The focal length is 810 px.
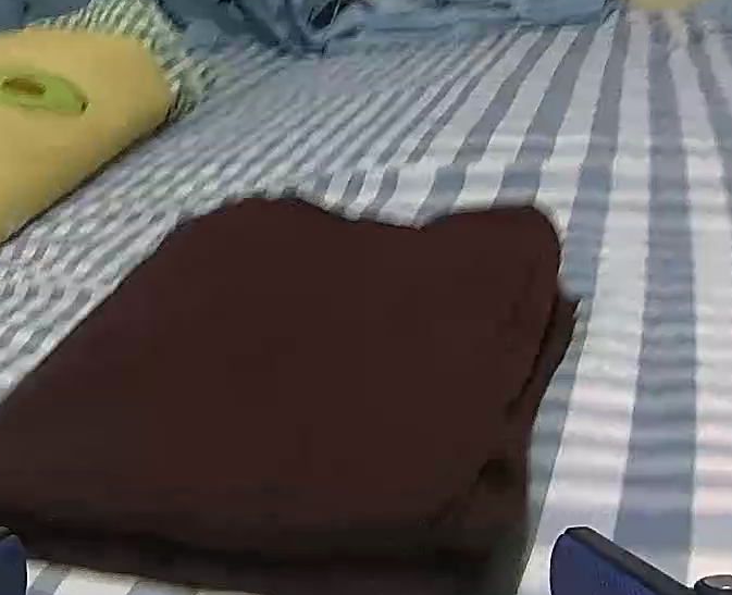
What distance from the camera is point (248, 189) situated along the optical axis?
780mm

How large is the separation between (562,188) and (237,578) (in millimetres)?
462

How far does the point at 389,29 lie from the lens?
1384mm

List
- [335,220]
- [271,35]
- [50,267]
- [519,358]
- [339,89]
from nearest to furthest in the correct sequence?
[519,358]
[335,220]
[50,267]
[339,89]
[271,35]

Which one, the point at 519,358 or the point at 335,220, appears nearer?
the point at 519,358

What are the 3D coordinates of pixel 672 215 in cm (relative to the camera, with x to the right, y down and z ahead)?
(23.7, -6.4, 59.5)

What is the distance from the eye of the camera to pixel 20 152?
80.7 centimetres

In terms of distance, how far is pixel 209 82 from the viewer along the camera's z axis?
1.332 metres

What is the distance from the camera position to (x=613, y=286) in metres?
0.509

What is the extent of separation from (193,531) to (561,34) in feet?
3.854

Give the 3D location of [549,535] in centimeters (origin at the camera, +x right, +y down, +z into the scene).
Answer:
(7.9, 9.9, 32.6)

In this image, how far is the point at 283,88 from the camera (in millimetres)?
1197

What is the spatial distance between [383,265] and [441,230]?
0.056 m

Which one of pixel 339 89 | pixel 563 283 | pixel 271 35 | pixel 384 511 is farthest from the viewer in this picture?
pixel 271 35

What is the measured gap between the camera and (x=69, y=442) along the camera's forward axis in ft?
1.227

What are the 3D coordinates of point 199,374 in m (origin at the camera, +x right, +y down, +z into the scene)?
(-0.087, 0.040, 0.419)

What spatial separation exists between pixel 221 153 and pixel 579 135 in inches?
15.72

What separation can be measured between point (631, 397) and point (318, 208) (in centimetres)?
29.7

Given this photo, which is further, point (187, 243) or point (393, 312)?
point (187, 243)

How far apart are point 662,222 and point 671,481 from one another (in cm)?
29.4

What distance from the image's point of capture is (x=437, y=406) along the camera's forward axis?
1.176ft

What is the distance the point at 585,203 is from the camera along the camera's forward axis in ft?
2.086

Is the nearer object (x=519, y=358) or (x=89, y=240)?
(x=519, y=358)
